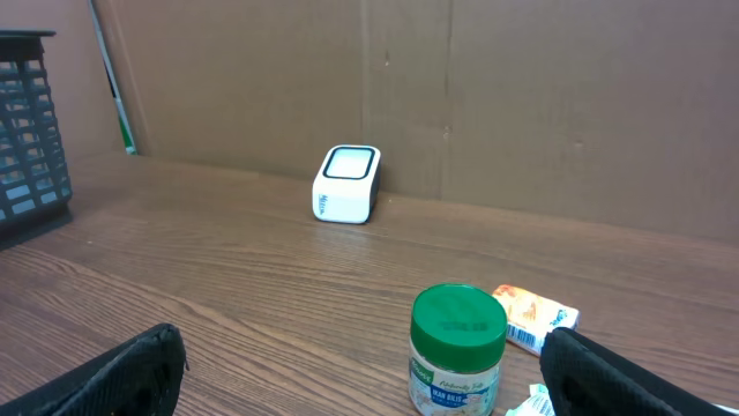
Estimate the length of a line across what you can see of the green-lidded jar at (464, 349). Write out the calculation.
True span ≈ 6.2 cm
Edge pixels: (410, 348), (502, 350)
Apparent span = √((502 - 410)² + (350 - 348)²) = 92 px
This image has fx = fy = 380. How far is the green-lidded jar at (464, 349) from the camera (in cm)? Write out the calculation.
Depth = focal length · true span / apparent span = 380 · 6.2 / 92 = 25.6 cm
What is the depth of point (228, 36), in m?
0.710
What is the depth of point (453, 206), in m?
0.620
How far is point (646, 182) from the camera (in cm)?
50.6
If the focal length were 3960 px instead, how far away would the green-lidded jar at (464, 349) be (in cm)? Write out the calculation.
Depth = focal length · true span / apparent span = 3960 · 6.2 / 92 = 266.9 cm
